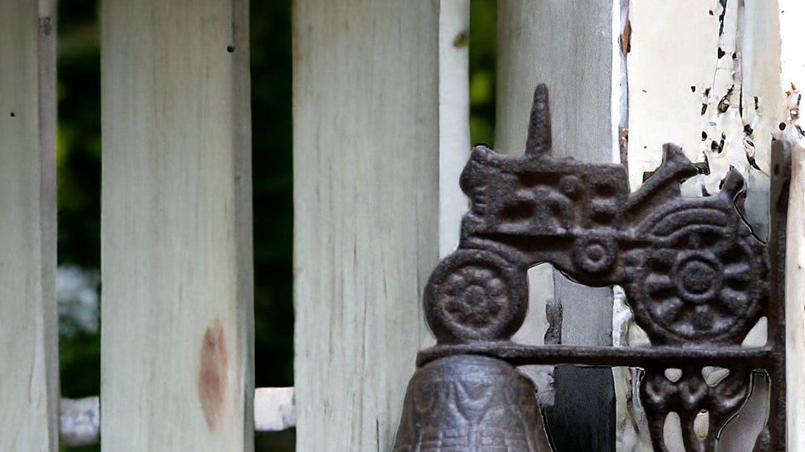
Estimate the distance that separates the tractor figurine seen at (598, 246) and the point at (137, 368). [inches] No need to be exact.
Estimated: 10 in.

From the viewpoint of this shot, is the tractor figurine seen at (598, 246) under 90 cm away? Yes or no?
Yes.

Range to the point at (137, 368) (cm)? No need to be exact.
It's about 85 cm away.

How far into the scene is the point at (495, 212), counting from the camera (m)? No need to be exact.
Close to 0.70 m.

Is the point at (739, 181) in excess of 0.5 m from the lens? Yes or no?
Yes.

